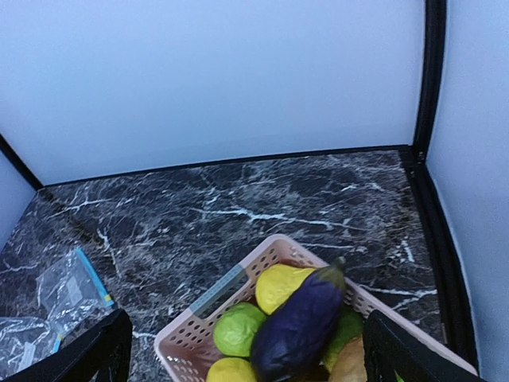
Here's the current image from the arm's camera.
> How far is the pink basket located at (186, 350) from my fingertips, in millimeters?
The gap is 276 mm.
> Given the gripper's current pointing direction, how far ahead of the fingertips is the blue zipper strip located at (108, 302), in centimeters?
22.2 cm.
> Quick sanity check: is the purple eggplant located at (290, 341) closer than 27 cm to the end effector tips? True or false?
True.
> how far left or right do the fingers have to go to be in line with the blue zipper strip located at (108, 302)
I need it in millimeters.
It comes to 244 mm left.
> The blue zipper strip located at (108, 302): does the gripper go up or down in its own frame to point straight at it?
It's down.
